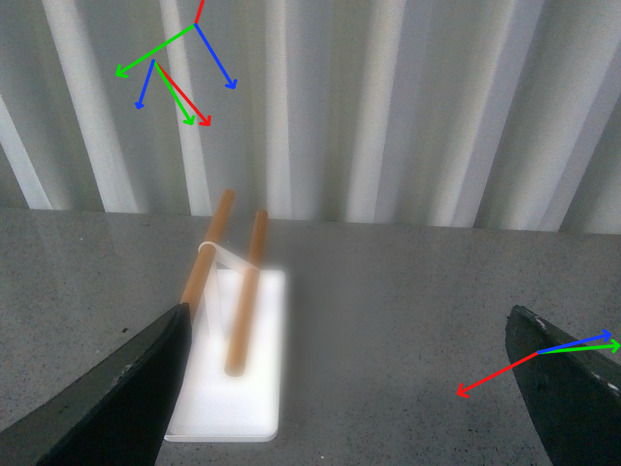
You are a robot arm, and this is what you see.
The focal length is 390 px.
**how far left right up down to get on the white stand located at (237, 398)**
0.081 m to the left and 0.261 m down

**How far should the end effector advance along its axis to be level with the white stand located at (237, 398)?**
0.176 m

